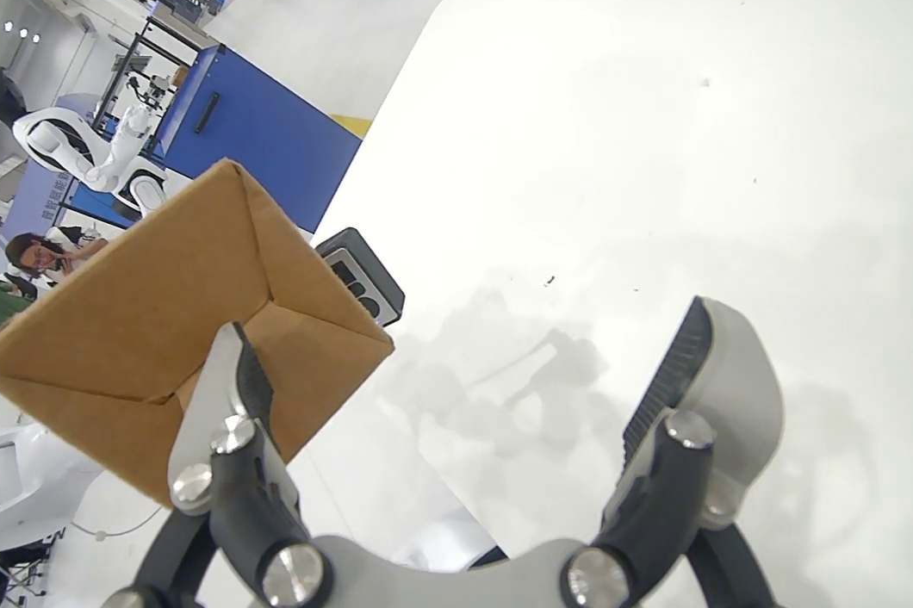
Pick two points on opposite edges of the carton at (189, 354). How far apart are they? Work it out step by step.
Physical size: about 8.8 cm
Edge pixels: (79, 448), (313, 250)
Size in the image = sqrt((313 - 79)^2 + (448 - 250)^2) = 307 px
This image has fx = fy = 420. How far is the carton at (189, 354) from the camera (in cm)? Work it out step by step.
Depth = focal length * physical size / size in the image = 420 * 8.8 / 307 = 12.0 cm
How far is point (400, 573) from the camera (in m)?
0.062
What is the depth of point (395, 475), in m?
1.283
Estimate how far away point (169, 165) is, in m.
1.221
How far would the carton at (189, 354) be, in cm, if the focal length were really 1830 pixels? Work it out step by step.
Depth = focal length * physical size / size in the image = 1830 * 8.8 / 307 = 52.5 cm
